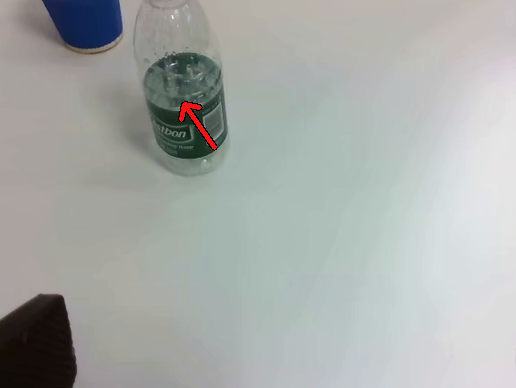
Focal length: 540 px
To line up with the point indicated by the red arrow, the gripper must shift left.
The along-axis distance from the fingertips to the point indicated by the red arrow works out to 28.0 centimeters.
